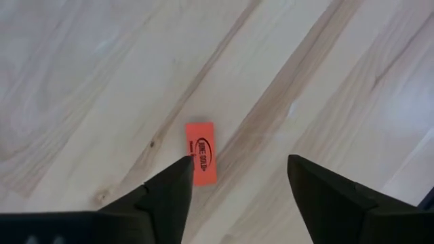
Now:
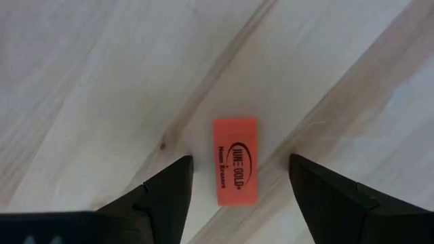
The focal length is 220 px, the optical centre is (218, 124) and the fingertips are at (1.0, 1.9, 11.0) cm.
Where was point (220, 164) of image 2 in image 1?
[190, 153]
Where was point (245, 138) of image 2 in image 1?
[206, 135]
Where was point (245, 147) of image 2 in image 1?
[206, 141]
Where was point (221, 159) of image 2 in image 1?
[191, 150]
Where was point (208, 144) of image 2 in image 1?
[183, 140]
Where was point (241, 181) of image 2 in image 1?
[205, 164]
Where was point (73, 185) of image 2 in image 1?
[83, 177]
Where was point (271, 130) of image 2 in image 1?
[222, 129]
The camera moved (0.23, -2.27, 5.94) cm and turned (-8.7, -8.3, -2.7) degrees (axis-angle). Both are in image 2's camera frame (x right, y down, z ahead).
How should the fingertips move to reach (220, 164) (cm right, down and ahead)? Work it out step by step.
Same point in image 1: (190, 153)
Lens distortion: small
Corrected for the turn = (190, 153) rotated by (8.7, 8.3, 2.7) degrees = (222, 119)
Shift in y = 119 − 164 = -45 px
Pixels from centre = 119 − 124 = -5 px
Depth = (focal length × move down − pixels from centre × move ahead) / shift = (220 × (-2.27) − (-5) × 5.94) / (-45) = (-499.4 − (-29.7)) / (-45) = -469.7 / (-45) = 10.4 cm
Right of the camera = (x − centre x) × depth / focal length = (220 − 218) × 10.4 / 220 = 0.1 cm
Down from the camera = (y − centre y) × depth / focal length = (164 − 124) × 10.4 / 220 = 1.9 cm
From the fingertips = (right, down, depth) − fingertips = (0.1, 1.9, 10.4) − (1.0, 1.9, 11.0) = (-0.9, 0.0, -0.6) cm
Between the fingers? yes
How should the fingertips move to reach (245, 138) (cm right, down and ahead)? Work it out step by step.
Same point in image 1: (206, 135)
Lens distortion: small
Corrected for the turn = (206, 135) rotated by (8.7, 8.3, 2.7) degrees = (238, 102)
Shift in y = 102 − 138 = -36 px
Pixels from centre = 102 − 124 = -22 px
Depth = (focal length × move down − pixels from centre × move ahead) / shift = (220 × (-2.27) − (-22) × 5.94) / (-36) = (-499.4 − (-130.68)) / (-36) = -368.72 / (-36) = 10.2 cm
Right of the camera = (x − centre x) × depth / focal length = (245 − 218) × 10.2 / 220 = 1.3 cm
Down from the camera = (y − centre y) × depth / focal length = (138 − 124) × 10.2 / 220 = 0.6 cm
From the fingertips = (right, down, depth) − fingertips = (1.3, 0.6, 10.2) − (1.0, 1.9, 11.0) = (0.3, -1.3, -0.8) cm
Between the fingers? maybe
